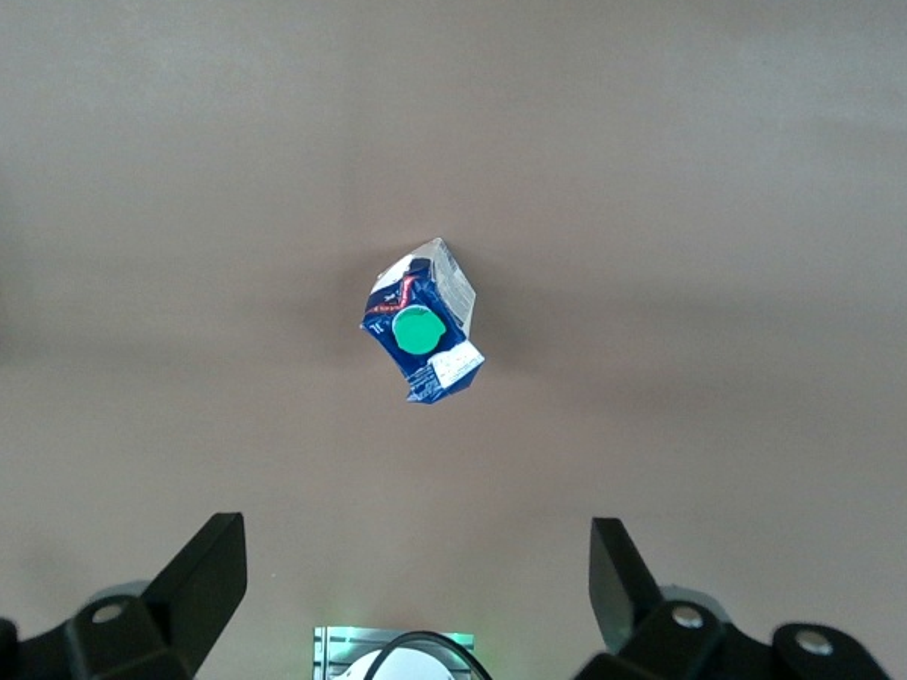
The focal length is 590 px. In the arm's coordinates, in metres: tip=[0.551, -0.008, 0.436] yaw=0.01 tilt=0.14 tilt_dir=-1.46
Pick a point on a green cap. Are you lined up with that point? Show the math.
Green cap: at (417, 327)
Spot straight below the gripper: (437, 320)
Gap right in the picture: about -0.014 m
Gap up in the picture: about -0.005 m
Picture right, in the arm's axes = (cos(yaw), sin(yaw)) = (cos(0.01), sin(0.01)) = (1.000, 0.010)
Picture up, in the arm's axes = (-sin(yaw), cos(yaw)) = (-0.010, 1.000)
Move = gap right * picture right + gap up * picture up = -0.014 * (1.000, 0.010) + (-0.005) * (-0.010, 1.000) = (-0.014, -0.005) m
Goal = tip + move = (0.551, -0.008) + (-0.014, -0.005) = (0.537, -0.013) m
Distance to move = sqrt((-0.014)^2 + (-0.005)^2) = 0.015 m
Lined up (within 0.02 m)? 0.015 < 0.02, so yes
